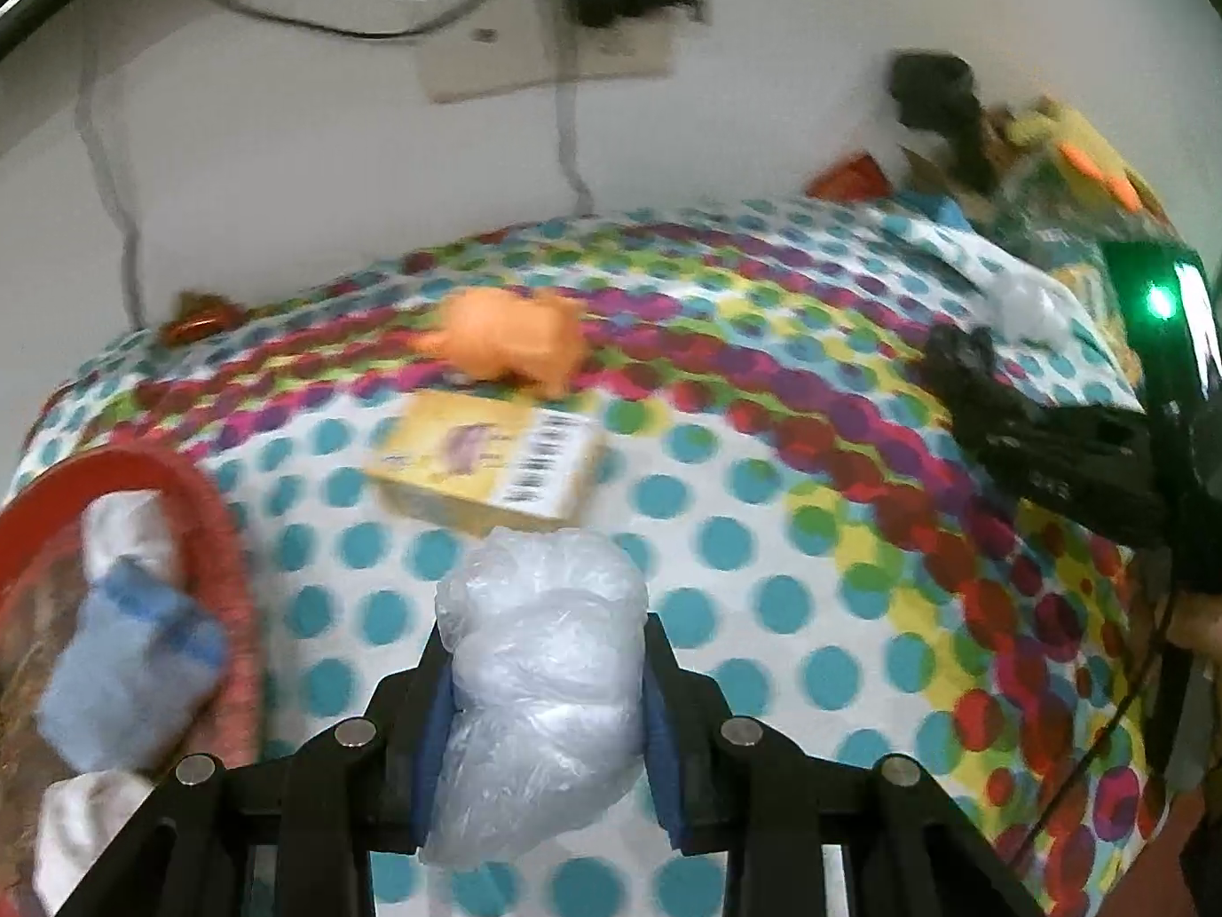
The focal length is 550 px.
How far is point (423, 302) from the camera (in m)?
0.341
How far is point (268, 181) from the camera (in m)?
0.310
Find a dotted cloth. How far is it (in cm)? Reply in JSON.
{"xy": [795, 501], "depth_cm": 21.7}
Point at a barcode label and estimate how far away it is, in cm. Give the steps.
Pixel: (553, 449)
Endpoints: (518, 452), (576, 475)
Apparent size = sqrt((576 - 518)^2 + (475 - 452)^2) = 62 px
True size: about 2.4 cm
Depth = focal length * true size / apparent size = 550 * 2.4 / 62 = 21.3 cm
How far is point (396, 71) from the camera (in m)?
0.274
